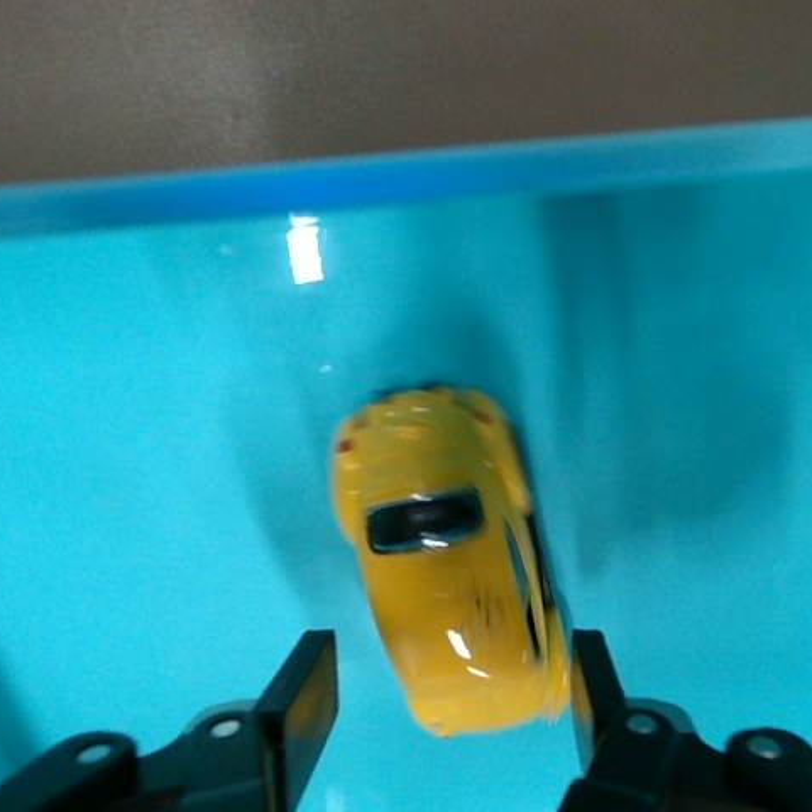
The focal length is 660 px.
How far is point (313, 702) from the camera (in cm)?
14.1
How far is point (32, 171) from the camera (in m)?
0.14
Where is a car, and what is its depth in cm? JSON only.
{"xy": [447, 577], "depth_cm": 15.2}
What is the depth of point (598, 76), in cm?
14.5
